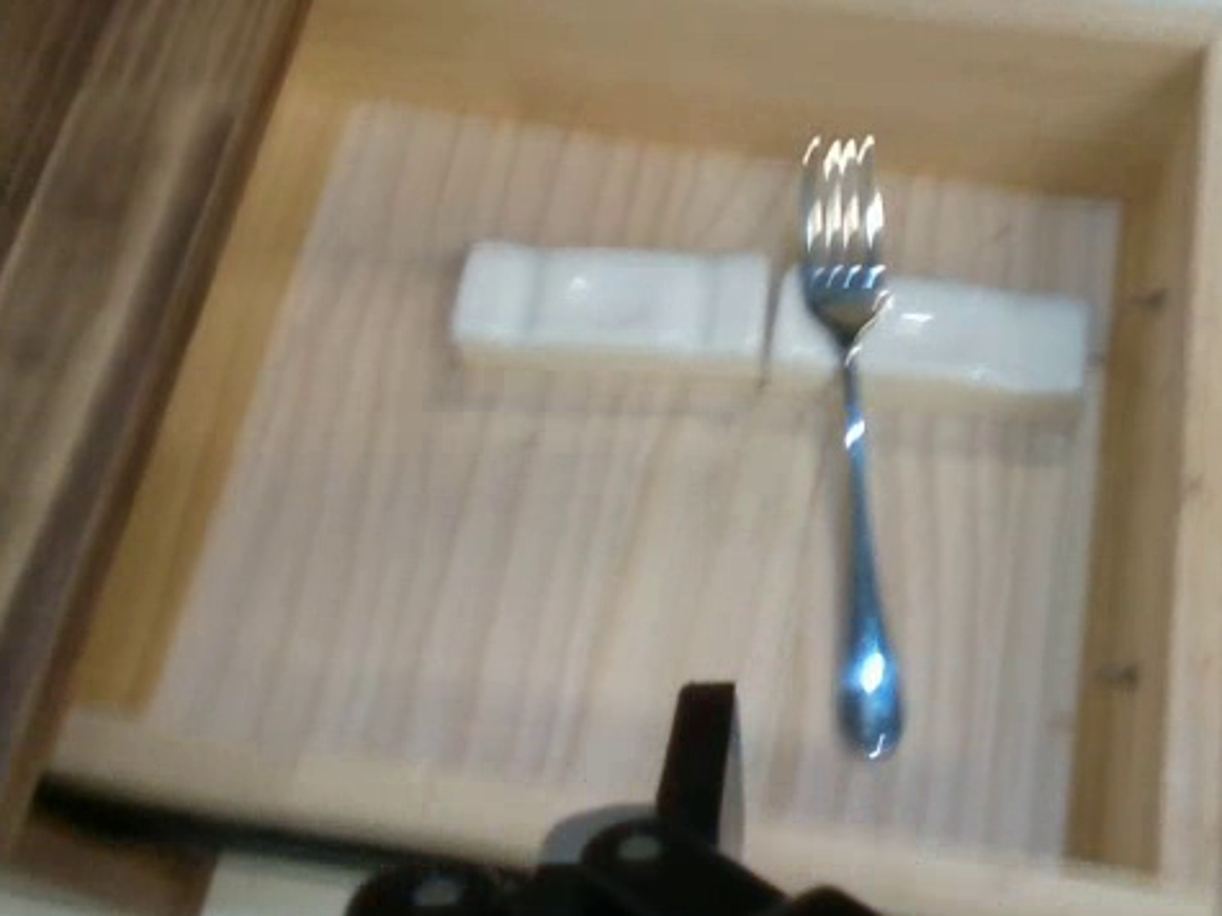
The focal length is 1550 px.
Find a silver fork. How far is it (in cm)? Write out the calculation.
Location: (847, 292)
Opposite edges: (838, 139), (861, 751)
Size in pixels = sqrt((861 - 838)^2 + (751 - 139)^2) = 612 px
Actual size ≈ 20.5 cm
Distance = focal length * actual size / size in pixels = 1550 * 20.5 / 612 = 51.9 cm
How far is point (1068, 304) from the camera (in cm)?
52.0
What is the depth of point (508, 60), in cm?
54.2
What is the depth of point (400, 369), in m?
0.534
